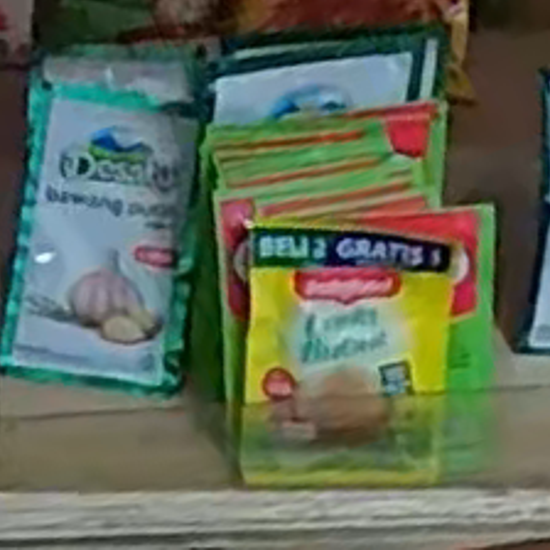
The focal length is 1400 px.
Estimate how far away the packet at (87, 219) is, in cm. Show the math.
Opposite edges: (127, 46), (87, 384)
Actual span ≈ 12.4 cm
Apparent span = √((127 − 87)² + (384 − 46)²) = 340 px
Distance from the camera = focal length × actual span / apparent span = 1400 × 12.4 / 340 = 51.1 cm
